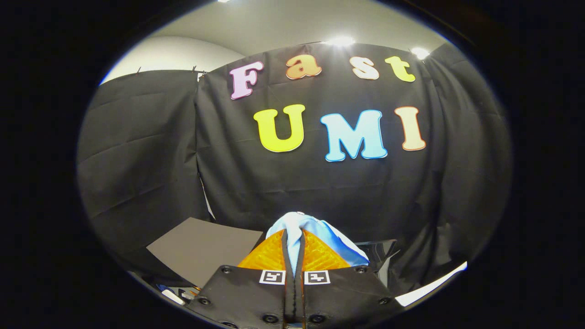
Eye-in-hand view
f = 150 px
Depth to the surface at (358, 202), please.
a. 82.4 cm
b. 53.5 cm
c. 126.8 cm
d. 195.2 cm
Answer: a. 82.4 cm
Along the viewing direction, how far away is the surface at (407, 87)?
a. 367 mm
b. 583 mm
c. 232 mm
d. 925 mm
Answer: b. 583 mm
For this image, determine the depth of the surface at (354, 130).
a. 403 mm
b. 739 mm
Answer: b. 739 mm
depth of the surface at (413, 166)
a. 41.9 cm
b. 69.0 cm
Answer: b. 69.0 cm
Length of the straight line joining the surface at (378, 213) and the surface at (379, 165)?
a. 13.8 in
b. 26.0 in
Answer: a. 13.8 in
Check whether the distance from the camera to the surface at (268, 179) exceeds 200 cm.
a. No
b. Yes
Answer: a. No
